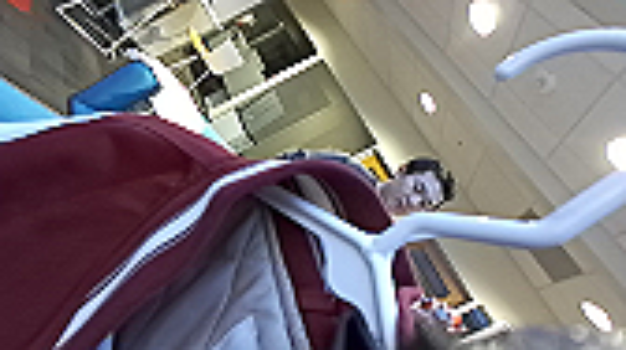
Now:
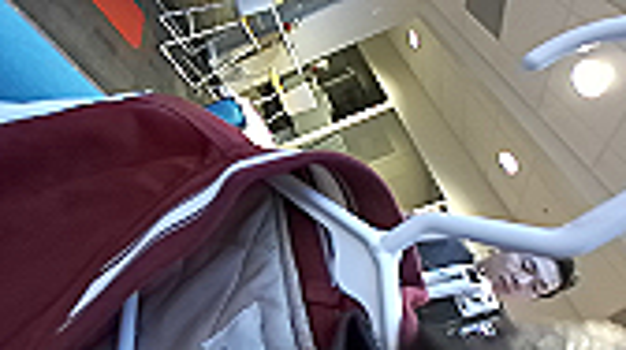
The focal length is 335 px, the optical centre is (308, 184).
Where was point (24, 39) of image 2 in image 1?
out of view
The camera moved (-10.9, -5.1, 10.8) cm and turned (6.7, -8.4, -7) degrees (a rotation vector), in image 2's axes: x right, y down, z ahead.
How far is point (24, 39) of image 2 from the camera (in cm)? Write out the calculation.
Same point in image 1: out of view, so can't triangulate
Depth ~ 49.7 cm
